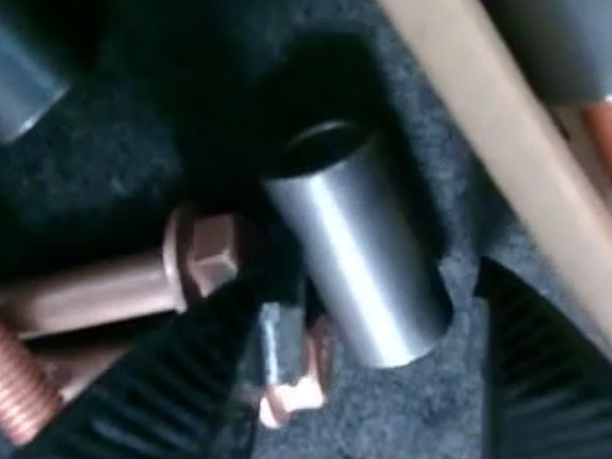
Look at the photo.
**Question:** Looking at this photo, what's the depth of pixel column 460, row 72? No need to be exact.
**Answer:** approximately 0.08 m

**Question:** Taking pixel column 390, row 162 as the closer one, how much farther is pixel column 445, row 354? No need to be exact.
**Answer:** approximately 0.03 m

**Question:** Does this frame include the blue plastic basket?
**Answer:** no

